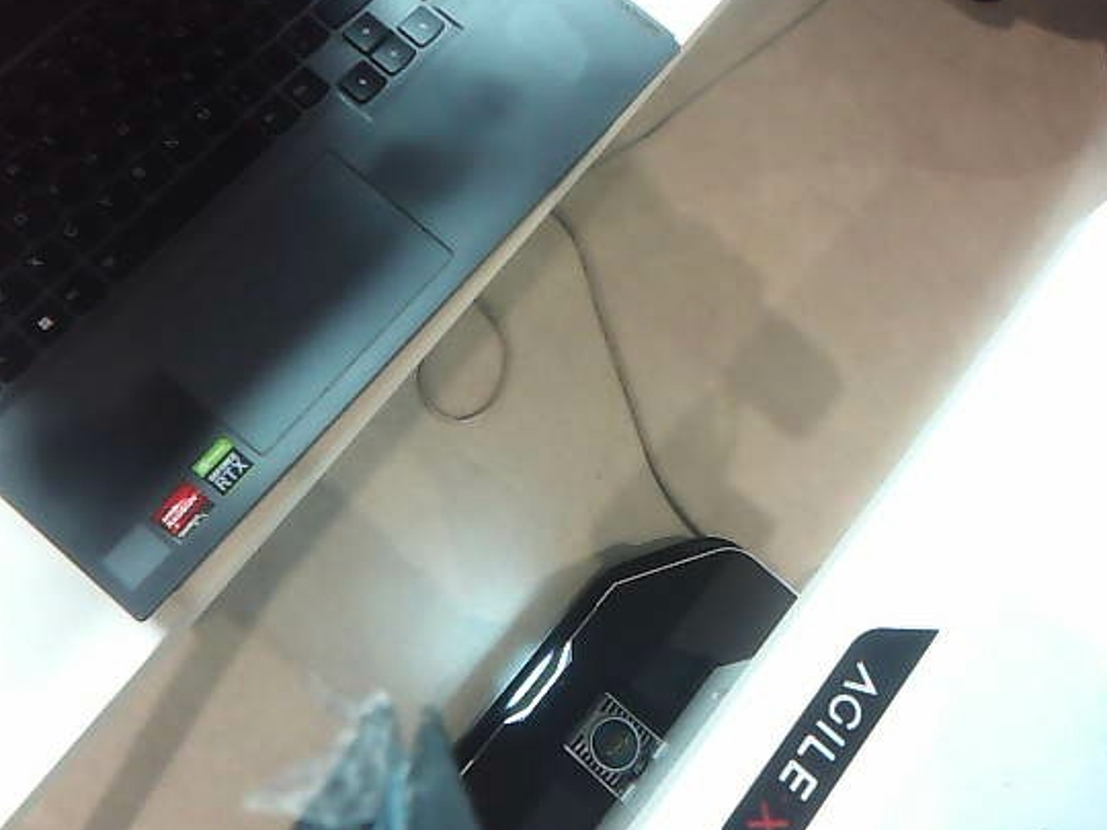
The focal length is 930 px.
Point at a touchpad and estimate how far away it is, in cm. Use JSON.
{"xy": [316, 267], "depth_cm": 40.2}
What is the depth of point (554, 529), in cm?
115.4
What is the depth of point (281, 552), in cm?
111.5
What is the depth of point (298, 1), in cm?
43.8
